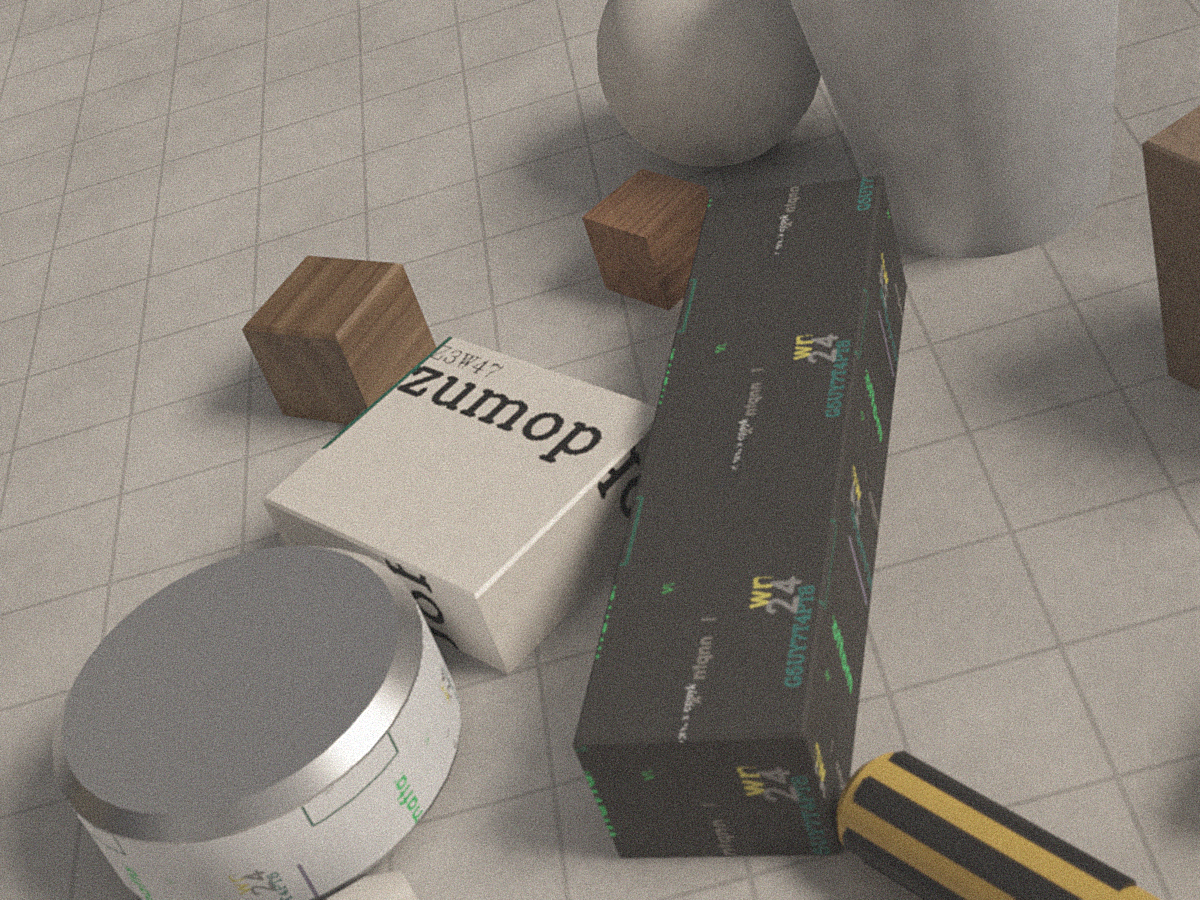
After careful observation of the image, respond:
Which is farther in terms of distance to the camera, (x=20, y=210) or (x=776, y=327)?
(x=20, y=210)

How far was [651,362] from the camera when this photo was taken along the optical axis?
526 mm

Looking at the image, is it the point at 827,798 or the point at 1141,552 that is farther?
the point at 1141,552

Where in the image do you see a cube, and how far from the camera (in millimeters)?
(338,336), 517 millimeters

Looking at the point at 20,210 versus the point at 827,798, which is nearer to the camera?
the point at 827,798

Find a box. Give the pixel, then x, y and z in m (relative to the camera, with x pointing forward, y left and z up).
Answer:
[478, 494], at (0.461, 0.029, -0.010)

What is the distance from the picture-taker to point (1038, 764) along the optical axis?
1.282ft

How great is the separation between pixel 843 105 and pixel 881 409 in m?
0.089

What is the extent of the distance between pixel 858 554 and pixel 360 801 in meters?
0.119

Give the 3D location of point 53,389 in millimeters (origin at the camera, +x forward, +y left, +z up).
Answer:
(598, 166, 18)

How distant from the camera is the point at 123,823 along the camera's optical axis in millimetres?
401

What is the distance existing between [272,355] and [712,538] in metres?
0.173

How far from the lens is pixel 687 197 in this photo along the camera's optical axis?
53.6 centimetres

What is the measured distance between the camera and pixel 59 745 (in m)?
0.423

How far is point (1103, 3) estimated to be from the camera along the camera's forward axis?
1.579 ft

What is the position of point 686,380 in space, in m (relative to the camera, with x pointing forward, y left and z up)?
(0.454, -0.020, 0.016)

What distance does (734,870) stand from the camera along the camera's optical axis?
1.284 ft

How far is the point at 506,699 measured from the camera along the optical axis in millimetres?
445

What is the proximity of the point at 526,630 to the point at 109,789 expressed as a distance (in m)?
0.100
